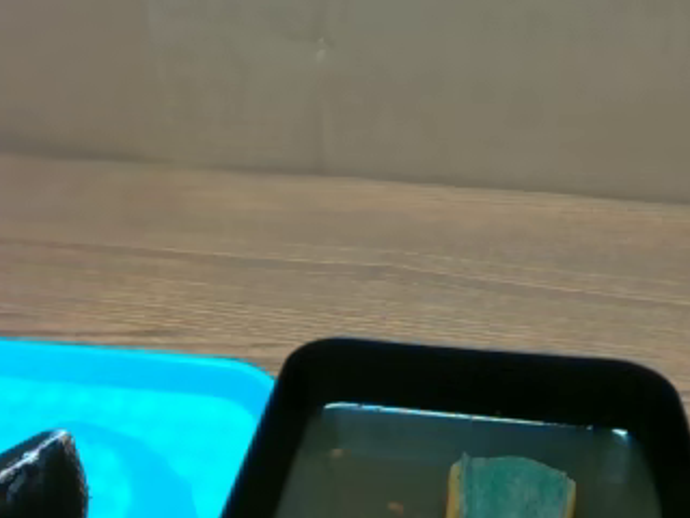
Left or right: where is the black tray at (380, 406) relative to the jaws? left
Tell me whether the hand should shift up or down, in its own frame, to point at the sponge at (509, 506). down
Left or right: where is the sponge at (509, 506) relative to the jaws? right
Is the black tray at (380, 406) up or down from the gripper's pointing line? down
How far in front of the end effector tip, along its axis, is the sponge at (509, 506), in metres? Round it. roughly 0.13 metres
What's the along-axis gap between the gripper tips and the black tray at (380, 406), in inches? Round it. roughly 9 inches
